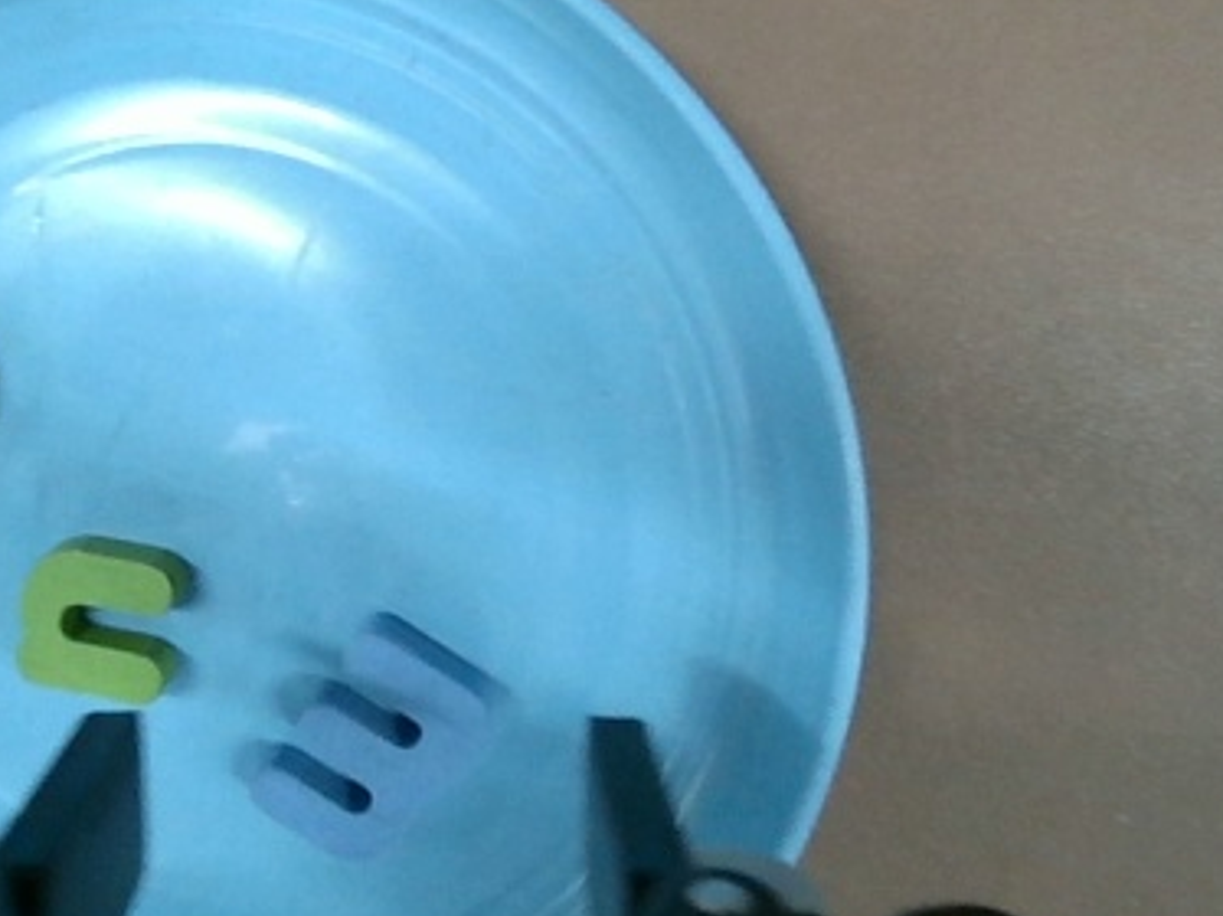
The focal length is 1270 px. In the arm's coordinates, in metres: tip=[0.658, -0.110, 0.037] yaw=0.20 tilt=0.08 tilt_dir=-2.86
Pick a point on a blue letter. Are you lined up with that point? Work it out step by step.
Blue letter: at (374, 731)
Where the gripper would land: (385, 736)
Offset right in the picture ~ -0.002 m
Offset up in the picture ~ 0.000 m
Picture right, in the arm's axes = (cos(yaw), sin(yaw)) = (cos(0.20), sin(0.20)) = (0.980, 0.199)
Picture up, in the arm's axes = (-sin(yaw), cos(yaw)) = (-0.199, 0.980)
Move = offset right * picture right + offset up * picture up = -0.002 * (0.980, 0.199) + 0.000 * (-0.199, 0.980) = (-0.002, 0.000) m
Target = tip + move = (0.658, -0.110) + (-0.002, 0.000) = (0.656, -0.110) m
Distance to move = sqrt((-0.002)**2 + 0.000**2) = 0.002 m
Lined up (within 0.02 m)? 0.002 < 0.02, so yes
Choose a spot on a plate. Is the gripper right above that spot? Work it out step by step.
Plate: at (364, 103)
Where the gripper would land: (385, 736)
Offset right in the picture ~ -0.001 m
Offset up in the picture ~ 0.094 m
Picture right, in the arm's axes = (cos(yaw), sin(yaw)) = (cos(0.20), sin(0.20)) = (0.980, 0.199)
Picture up, in the arm's axes = (-sin(yaw), cos(yaw)) = (-0.199, 0.980)
Move = offset right * picture right + offset up * picture up = -0.001 * (0.980, 0.199) + 0.094 * (-0.199, 0.980) = (-0.020, 0.092) m
Target = tip + move = (0.658, -0.110) + (-0.020, 0.092) = (0.638, -0.018) m
Distance to move = sqrt((-0.020)**2 + 0.092**2) = 0.094 m
Lined up (within 0.02 m)? 0.094 >= 0.02, so no
